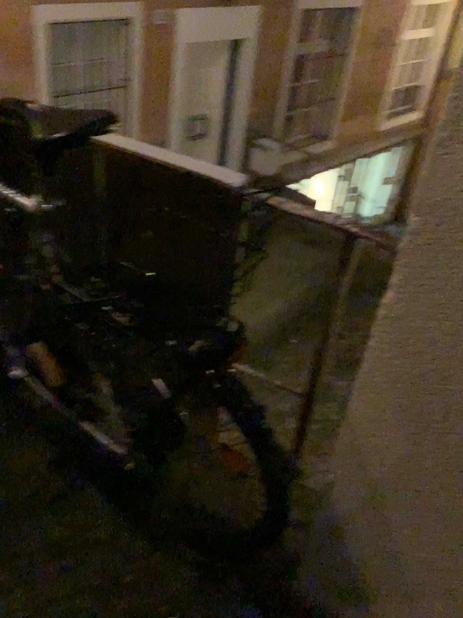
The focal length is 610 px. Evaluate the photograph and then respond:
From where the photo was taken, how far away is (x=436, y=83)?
77 cm

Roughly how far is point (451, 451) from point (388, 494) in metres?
0.18

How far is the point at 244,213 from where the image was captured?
130 cm

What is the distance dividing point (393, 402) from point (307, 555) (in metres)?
0.71

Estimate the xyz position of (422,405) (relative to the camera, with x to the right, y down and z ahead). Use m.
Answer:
(0.32, 0.16, 1.02)

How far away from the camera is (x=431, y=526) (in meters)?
1.10

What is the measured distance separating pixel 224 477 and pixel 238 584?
271 mm

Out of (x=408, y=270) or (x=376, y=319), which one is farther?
(x=376, y=319)

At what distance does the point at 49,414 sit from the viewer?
1.87 meters

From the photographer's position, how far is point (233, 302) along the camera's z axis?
1201mm

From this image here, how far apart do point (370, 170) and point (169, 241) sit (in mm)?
712

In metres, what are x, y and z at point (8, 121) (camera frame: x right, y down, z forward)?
(-0.55, -0.47, 1.52)

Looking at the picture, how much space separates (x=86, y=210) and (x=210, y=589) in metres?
0.98

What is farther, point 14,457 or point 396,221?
point 14,457

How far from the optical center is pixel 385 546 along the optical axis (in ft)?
3.98

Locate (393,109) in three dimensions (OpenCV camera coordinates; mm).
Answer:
(224, -275, 841)

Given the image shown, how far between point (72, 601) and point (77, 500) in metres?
0.28

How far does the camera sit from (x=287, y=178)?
1.20 meters

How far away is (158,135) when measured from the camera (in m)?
1.39

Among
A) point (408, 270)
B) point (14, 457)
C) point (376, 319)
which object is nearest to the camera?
point (408, 270)

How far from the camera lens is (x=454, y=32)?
74 cm

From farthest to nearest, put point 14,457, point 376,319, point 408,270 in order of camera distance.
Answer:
point 14,457
point 376,319
point 408,270
